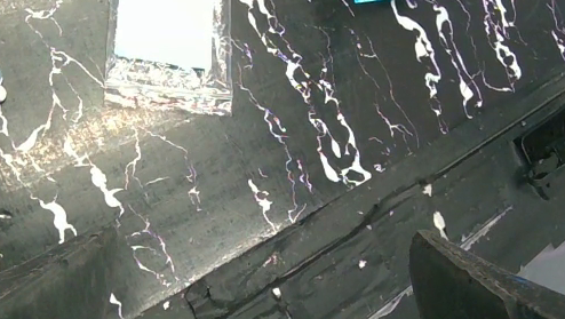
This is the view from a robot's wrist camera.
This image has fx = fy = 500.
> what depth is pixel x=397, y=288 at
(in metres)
0.403 m
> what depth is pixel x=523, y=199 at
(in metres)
0.488 m
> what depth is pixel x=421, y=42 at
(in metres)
0.466 m
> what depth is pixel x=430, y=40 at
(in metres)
0.472 m
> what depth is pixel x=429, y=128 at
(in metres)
0.451 m
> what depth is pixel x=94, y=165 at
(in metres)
0.316 m
